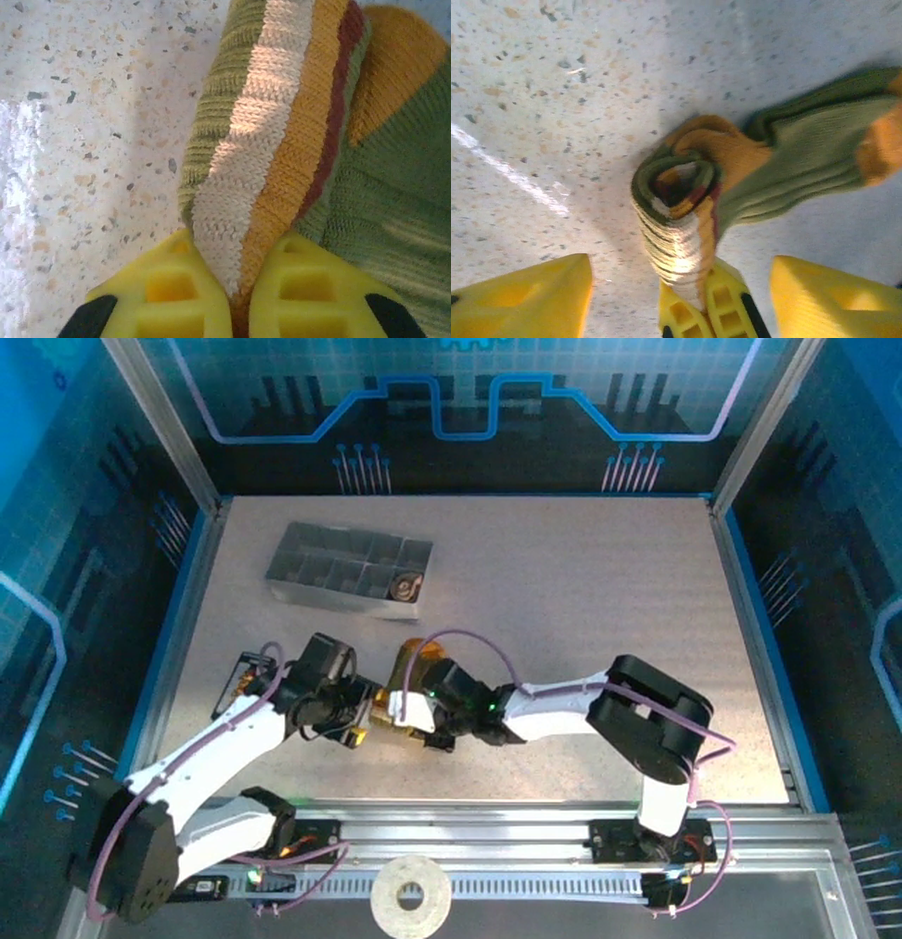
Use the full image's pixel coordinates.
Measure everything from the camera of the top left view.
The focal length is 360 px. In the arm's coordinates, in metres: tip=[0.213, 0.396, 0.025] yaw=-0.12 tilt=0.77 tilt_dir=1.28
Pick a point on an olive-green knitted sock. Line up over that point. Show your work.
Olive-green knitted sock: pixel (420, 199)
Spot straight below the gripper: (231, 251)
Error right in the image: about 0.061 m
Error up in the image: about 0.014 m
Image right, in the arm's axes = (cos(yaw), sin(yaw)) = (cos(-0.12), sin(-0.12)) = (0.993, -0.120)
Image up, in the arm's axes = (-sin(yaw), cos(yaw)) = (0.120, 0.993)
Move = error right * image right + error up * image up = 0.061 * (0.993, -0.120) + 0.014 * (0.120, 0.993) = (0.062, 0.007) m
Target = tip + move = (0.213, 0.396) + (0.062, 0.007) = (0.275, 0.403) m
Distance to move = sqrt(0.062^2 + 0.007^2) = 0.062 m
Lined up to begin with (within 0.02 m)? 0.062 >= 0.02, so no
